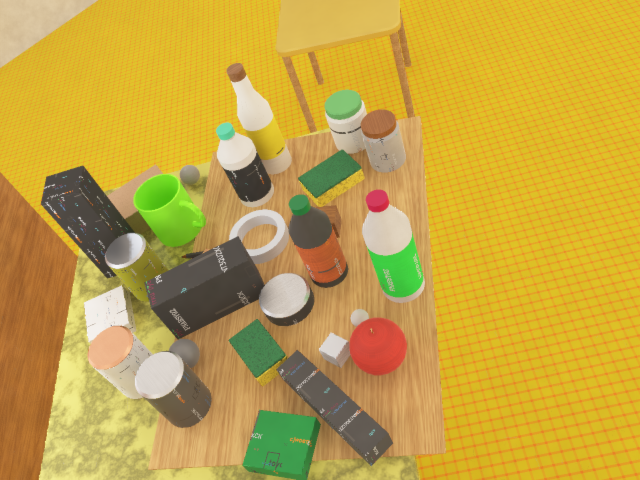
In this picture, how far from the camera is the ball @ (186, 351)? A rough figure will do. Write numbers in words. -> one hundred two centimetres
How far back from the lens is the bottle @ (243, 167)? A rough figure will do. Write numbers in words. -> one hundred seventeen centimetres
Verify: point (89, 165) has smaller depth from the camera than the can @ (134, 263). (yes/no) -> no
how far away is the sponge @ (331, 178) from the camera in this shot
A rough figure will do. Write numbers in words. -> one hundred nineteen centimetres
What's the depth to point (71, 188)? A rough figure will do. Write numbers in words. -> one hundred eight centimetres
Measure the sponge @ (331, 178) to the can @ (134, 263), straight line. A rough figure will do. Write numbers in words. -> thirty-seven centimetres
